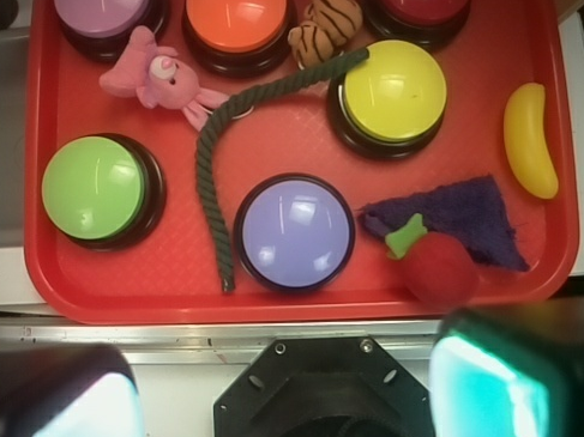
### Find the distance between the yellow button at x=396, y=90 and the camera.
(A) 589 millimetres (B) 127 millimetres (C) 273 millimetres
C

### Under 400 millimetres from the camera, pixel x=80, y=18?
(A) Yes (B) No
A

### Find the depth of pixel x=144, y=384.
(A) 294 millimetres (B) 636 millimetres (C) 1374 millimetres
A

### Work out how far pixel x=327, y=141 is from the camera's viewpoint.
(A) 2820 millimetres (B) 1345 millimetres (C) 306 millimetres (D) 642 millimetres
C

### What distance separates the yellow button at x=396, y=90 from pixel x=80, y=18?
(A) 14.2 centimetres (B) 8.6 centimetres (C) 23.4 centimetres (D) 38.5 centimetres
C

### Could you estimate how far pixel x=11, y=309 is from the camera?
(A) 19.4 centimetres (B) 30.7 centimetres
B

